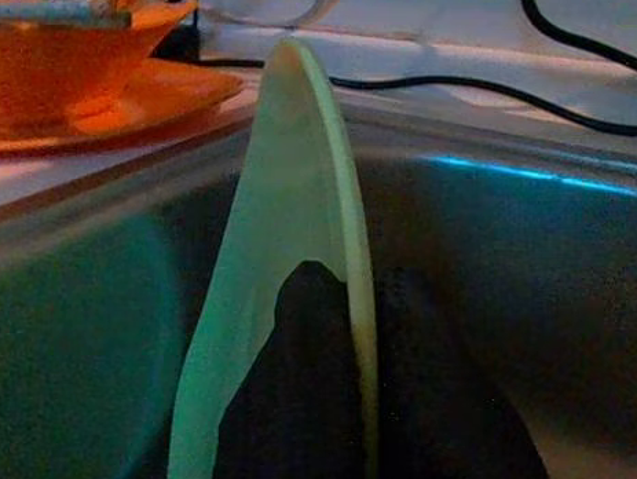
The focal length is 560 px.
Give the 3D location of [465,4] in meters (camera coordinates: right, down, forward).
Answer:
(0.098, -0.157, 0.367)

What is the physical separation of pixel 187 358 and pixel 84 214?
73 mm

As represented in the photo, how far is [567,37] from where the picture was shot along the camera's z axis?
0.940 ft

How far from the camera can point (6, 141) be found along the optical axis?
26.0cm

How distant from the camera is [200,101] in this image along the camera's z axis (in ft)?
1.02

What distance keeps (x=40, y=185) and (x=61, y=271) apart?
0.203ft

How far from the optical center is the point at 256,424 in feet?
0.20

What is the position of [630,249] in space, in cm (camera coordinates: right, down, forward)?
(15.5, 0.5, 27.2)

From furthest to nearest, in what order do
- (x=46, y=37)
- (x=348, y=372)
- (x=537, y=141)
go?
(x=537, y=141) > (x=46, y=37) > (x=348, y=372)

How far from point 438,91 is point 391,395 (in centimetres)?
34.6

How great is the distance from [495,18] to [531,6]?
0.08 m

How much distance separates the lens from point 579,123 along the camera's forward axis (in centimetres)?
32.9

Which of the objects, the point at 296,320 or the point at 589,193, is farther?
the point at 589,193

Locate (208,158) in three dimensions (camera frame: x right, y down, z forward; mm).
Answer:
(-57, -41, 282)

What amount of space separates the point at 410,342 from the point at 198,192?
208 mm

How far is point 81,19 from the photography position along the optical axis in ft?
0.71

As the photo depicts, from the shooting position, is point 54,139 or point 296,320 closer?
point 296,320

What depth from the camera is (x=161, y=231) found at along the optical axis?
0.806 feet

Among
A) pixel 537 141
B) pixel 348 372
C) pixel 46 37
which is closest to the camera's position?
pixel 348 372

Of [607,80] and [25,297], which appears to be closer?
[25,297]

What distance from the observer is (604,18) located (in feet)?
1.06

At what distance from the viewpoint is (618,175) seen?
275 mm

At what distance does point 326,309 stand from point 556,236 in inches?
9.70
